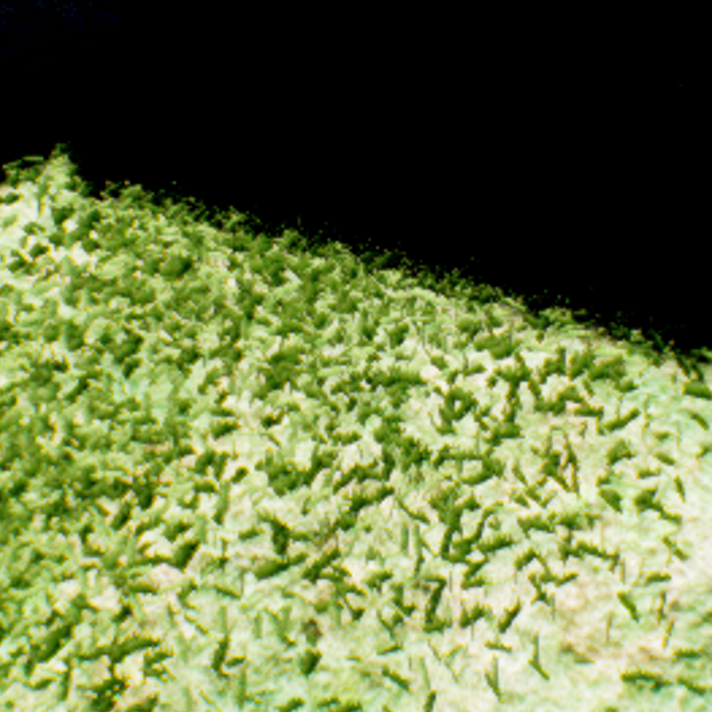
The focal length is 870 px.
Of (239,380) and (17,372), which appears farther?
(17,372)

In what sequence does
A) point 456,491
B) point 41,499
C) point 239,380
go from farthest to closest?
point 239,380
point 41,499
point 456,491

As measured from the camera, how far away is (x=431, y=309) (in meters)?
3.51

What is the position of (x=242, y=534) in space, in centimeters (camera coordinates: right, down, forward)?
(-38, 59, 319)

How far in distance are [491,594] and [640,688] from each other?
503 mm

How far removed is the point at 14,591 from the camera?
323cm

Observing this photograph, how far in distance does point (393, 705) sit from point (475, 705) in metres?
0.24

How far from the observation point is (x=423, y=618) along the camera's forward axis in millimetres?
2866

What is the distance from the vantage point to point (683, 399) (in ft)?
10.1

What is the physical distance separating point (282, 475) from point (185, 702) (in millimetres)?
741

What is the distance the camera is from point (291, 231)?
3.89 metres

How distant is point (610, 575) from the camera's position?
285 cm

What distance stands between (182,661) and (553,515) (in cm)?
129

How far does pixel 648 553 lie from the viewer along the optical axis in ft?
9.38

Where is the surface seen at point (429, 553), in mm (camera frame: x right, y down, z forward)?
(254, 631, 3029)

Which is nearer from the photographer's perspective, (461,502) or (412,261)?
(461,502)

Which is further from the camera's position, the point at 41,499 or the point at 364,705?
the point at 41,499

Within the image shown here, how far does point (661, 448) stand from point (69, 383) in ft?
7.80

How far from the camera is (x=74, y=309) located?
3.98 metres

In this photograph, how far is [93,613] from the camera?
3206 mm

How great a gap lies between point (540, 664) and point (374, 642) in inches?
19.6

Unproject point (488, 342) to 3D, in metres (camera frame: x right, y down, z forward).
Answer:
(0.52, -0.07, 3.33)

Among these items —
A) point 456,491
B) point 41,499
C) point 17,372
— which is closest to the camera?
point 456,491
